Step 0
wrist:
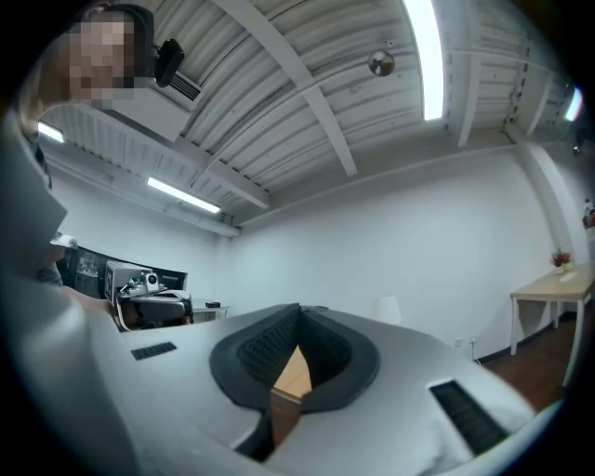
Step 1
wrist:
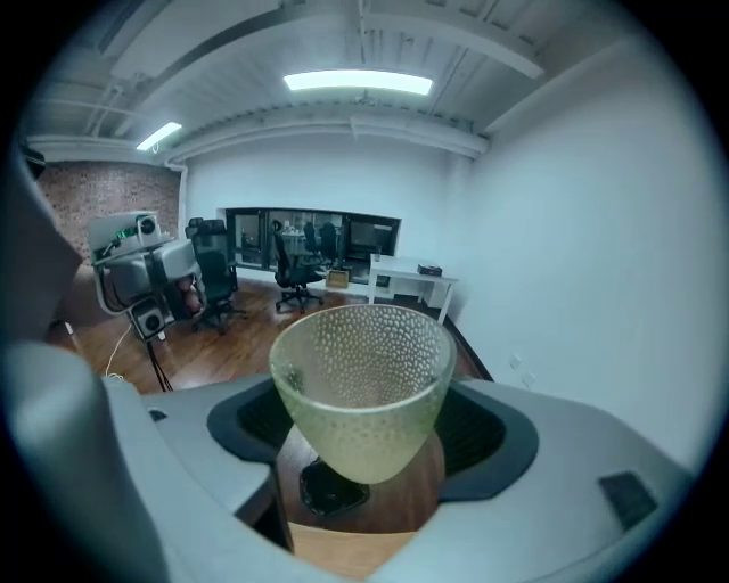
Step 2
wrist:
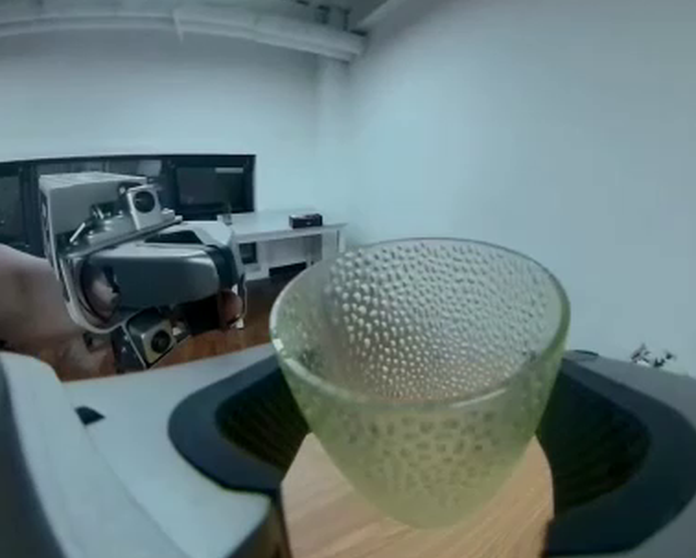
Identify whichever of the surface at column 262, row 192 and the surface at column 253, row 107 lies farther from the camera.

surface at column 262, row 192

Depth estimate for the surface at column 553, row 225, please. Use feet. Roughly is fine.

3

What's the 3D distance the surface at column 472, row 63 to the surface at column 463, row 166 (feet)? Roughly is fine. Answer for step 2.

2

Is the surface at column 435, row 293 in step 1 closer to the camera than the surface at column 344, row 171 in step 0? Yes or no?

no

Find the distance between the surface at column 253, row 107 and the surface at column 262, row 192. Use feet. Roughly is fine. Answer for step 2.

3

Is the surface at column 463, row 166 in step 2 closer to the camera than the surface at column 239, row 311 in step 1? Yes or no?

yes

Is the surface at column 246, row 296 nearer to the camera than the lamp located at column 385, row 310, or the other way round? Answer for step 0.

lamp located at column 385, row 310

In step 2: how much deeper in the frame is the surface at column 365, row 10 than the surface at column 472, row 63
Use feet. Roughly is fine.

2

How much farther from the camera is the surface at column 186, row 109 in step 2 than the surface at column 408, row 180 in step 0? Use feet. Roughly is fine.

3

